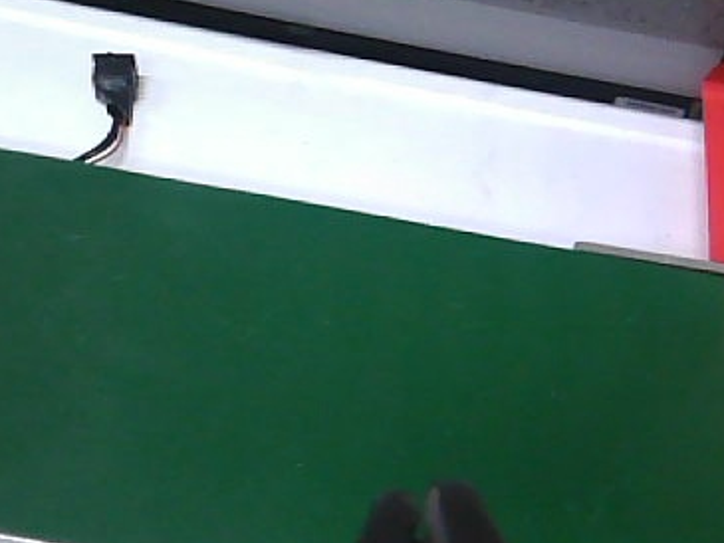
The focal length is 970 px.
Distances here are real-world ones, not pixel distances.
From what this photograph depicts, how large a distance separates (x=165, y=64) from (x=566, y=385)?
0.985 feet

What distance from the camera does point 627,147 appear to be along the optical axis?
0.511 metres

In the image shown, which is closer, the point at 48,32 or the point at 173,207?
the point at 173,207

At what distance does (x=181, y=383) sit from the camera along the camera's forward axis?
0.326 m

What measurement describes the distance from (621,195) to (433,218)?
0.099 m

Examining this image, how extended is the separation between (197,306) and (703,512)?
0.600 ft

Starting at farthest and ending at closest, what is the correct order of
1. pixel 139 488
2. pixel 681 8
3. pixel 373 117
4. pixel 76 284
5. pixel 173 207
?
pixel 373 117 → pixel 681 8 → pixel 173 207 → pixel 76 284 → pixel 139 488

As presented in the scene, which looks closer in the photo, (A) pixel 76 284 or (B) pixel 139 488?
(B) pixel 139 488

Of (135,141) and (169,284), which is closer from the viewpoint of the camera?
(169,284)

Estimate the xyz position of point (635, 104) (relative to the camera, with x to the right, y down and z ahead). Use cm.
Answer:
(15.1, -9.2, 53.4)

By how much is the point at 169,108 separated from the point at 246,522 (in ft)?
0.890

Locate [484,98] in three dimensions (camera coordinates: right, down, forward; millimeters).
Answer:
(67, -94, 529)

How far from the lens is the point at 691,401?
33.2 cm

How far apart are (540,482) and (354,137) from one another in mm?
244

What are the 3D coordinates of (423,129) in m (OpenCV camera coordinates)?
(0.032, -0.074, 0.510)

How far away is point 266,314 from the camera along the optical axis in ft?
1.131

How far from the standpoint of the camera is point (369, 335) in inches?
13.46

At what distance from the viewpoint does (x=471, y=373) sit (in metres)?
0.334

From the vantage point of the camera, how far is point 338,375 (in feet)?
1.085

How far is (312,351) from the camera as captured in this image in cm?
33.6

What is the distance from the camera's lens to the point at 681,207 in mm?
486

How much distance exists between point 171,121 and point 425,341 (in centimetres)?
22.2

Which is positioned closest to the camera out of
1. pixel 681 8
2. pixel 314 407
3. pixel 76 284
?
pixel 314 407
